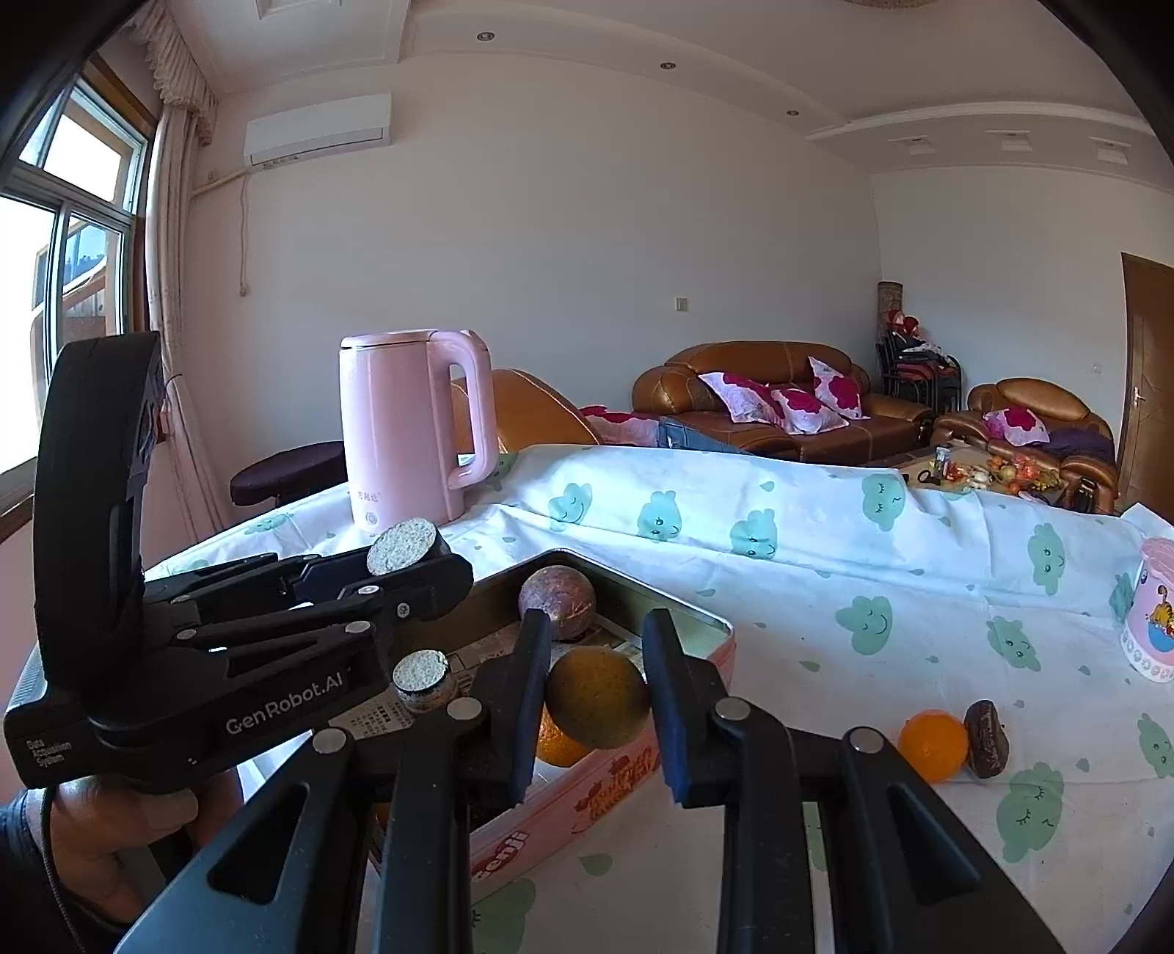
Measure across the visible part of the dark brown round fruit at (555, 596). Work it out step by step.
True size ≈ 4.8 cm
Edges: (528, 578), (591, 621)
Size in pixels = √((591 − 528)² + (621 − 578)²) = 76 px
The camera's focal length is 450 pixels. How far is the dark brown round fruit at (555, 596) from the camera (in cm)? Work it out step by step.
Depth = focal length × true size ÷ size in pixels = 450 × 4.8 ÷ 76 = 28.4 cm
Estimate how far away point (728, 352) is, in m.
2.589
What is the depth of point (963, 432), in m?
2.274
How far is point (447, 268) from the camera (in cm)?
199.1
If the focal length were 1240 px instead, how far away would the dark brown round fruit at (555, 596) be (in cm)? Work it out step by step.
Depth = focal length × true size ÷ size in pixels = 1240 × 4.8 ÷ 76 = 78.3 cm
